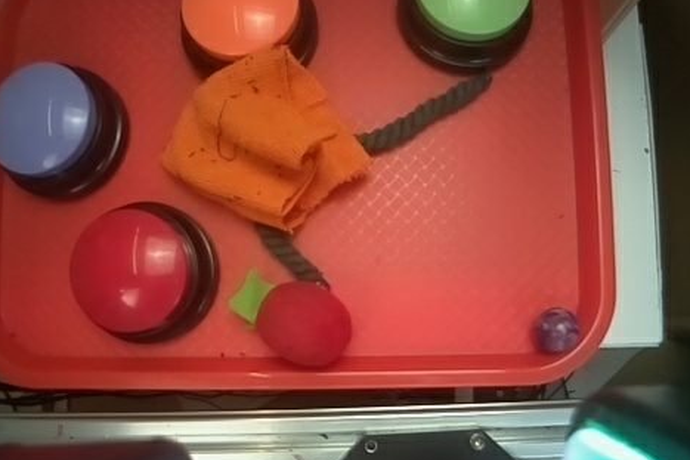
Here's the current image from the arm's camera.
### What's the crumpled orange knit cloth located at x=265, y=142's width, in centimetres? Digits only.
9.4

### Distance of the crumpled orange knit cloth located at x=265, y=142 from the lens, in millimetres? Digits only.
250

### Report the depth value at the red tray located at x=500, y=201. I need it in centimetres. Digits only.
30.5

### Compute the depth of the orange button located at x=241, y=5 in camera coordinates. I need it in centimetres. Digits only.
28.0

